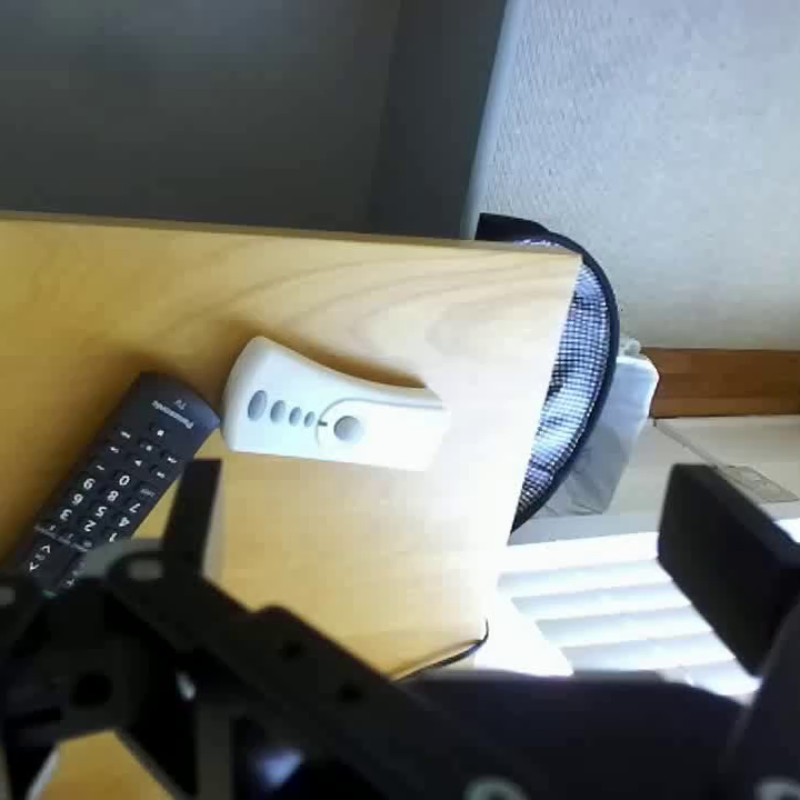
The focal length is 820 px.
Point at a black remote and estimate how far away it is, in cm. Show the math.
Position in the image: (161, 423)
Edges: (76, 464), (145, 514)
Span in the image = √((145 - 76)² + (514 - 464)²) = 85 px
Real span ≈ 4.4 cm
Depth = focal length × real span / span in the image = 820 × 4.4 / 85 = 42.4 cm
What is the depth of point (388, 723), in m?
0.079
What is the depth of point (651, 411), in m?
1.545
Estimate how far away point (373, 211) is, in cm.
66.5
